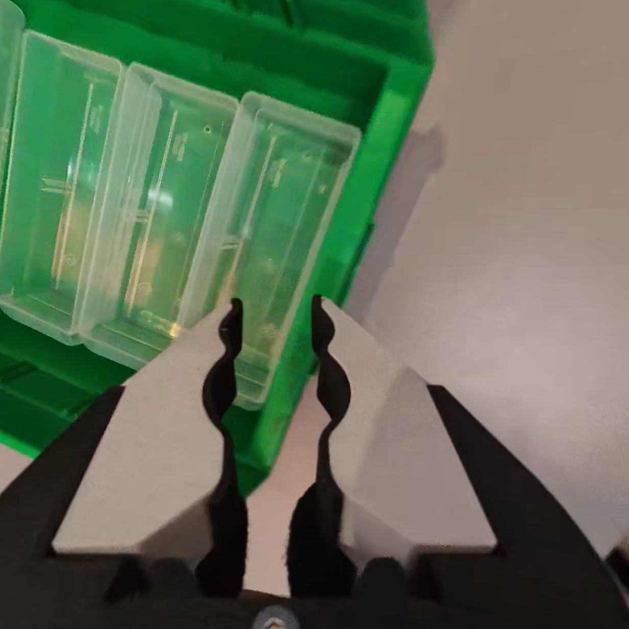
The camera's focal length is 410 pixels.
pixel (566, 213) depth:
9 inches
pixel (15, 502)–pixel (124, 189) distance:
8 inches
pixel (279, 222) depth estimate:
9 inches
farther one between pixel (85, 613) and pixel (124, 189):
Pixel (124, 189)
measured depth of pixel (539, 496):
3 inches
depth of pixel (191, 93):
9 inches
